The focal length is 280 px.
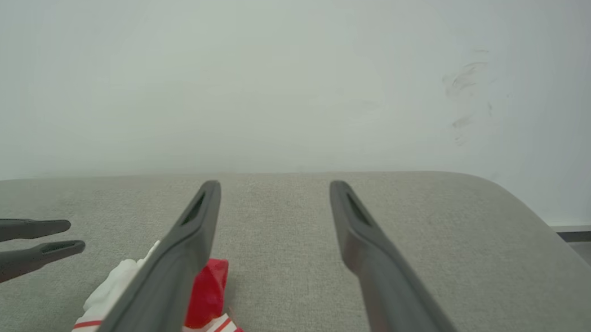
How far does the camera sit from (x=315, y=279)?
0.933ft

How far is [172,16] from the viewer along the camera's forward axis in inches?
20.32

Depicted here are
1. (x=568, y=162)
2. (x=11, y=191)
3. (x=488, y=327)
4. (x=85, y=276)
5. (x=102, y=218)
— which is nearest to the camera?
(x=488, y=327)

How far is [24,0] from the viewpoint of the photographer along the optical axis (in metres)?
0.491

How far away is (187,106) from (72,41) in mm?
271

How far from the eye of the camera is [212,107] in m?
0.605

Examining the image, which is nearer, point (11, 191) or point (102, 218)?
point (102, 218)

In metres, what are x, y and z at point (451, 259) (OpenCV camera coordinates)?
(0.173, 0.104, 0.315)

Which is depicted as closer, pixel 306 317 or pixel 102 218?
pixel 306 317

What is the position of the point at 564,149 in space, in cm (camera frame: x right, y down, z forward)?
(61.4, -3.8, 65.6)

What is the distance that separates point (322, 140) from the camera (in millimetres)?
646

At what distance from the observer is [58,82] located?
1.884ft

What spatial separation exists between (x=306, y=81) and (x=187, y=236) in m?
0.541

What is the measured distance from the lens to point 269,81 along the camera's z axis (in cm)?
57.8

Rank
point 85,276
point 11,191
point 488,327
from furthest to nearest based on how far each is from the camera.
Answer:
point 11,191
point 85,276
point 488,327

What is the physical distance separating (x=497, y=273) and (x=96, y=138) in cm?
81.4

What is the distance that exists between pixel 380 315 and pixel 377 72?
1.872 feet

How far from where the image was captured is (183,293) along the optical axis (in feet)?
0.226

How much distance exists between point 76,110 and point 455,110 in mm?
861

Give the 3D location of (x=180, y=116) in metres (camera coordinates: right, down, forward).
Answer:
(-0.267, -0.115, 0.616)

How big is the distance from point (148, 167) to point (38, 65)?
329mm

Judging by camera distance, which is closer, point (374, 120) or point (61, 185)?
point (61, 185)

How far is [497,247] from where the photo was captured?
1.097 ft
